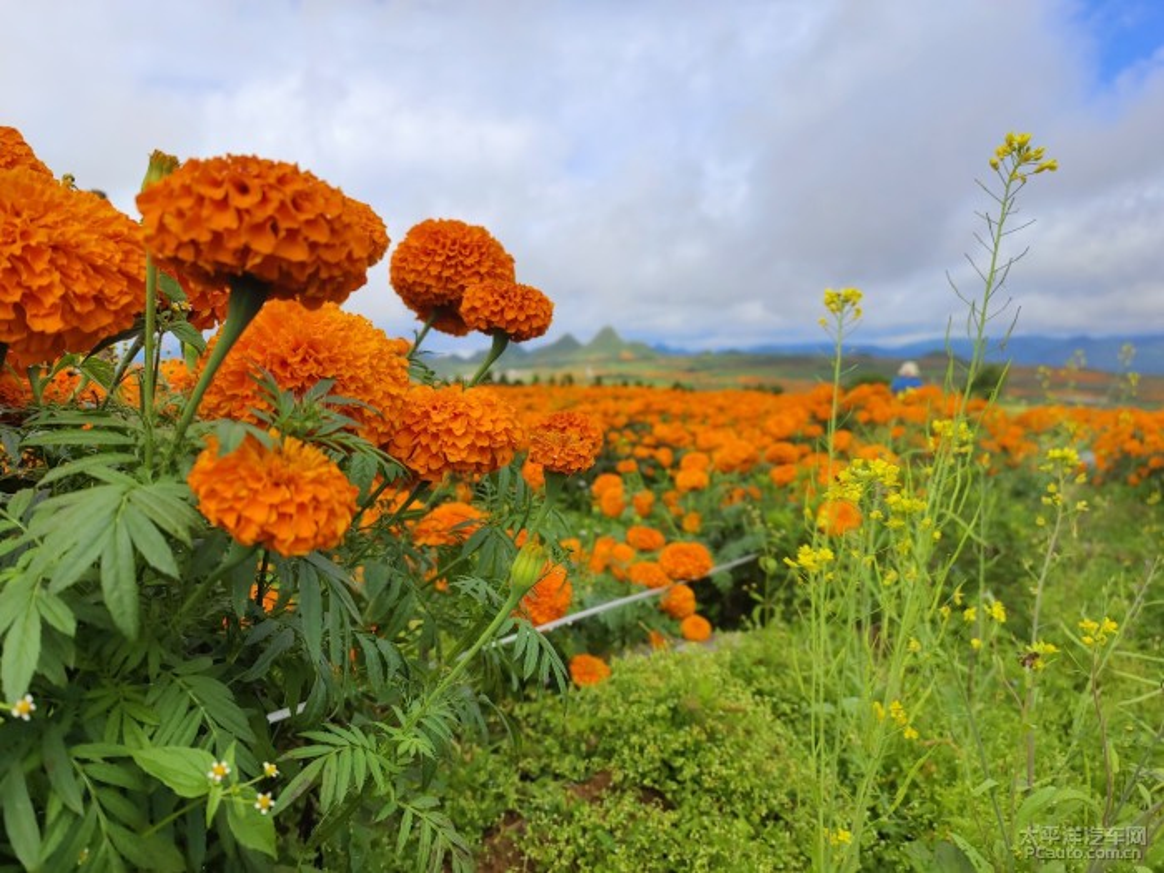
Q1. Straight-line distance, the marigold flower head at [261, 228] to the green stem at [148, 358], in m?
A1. Roughly 0.090 metres.

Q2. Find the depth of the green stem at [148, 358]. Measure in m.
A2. Roughly 0.393 metres.

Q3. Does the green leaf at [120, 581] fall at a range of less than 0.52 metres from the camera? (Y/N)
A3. Y.

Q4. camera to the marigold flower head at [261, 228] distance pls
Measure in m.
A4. Roughly 0.340 metres.

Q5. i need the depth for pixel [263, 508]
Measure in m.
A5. Roughly 0.332 metres.

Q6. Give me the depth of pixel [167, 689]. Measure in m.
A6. Roughly 0.380 metres.

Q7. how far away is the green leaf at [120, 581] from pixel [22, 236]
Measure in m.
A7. Roughly 0.145 metres.

